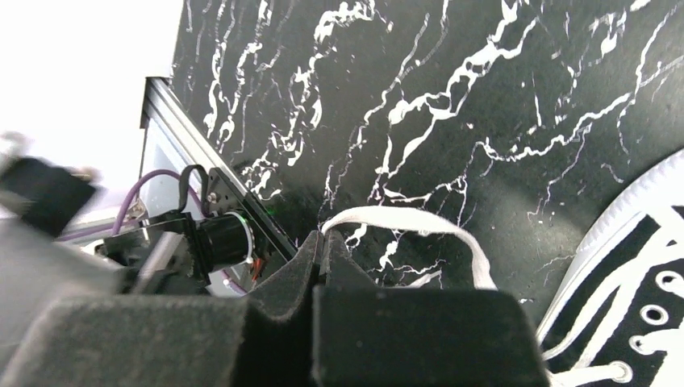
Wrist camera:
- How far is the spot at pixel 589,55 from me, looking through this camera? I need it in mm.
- 187 mm
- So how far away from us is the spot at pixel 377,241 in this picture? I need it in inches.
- 12.0 in
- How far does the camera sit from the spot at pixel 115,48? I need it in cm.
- 48.3 cm
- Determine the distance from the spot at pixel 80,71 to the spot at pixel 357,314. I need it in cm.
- 59.7 cm
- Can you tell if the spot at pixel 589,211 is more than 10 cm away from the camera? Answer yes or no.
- Yes
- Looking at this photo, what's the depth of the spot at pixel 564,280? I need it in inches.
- 7.6 in
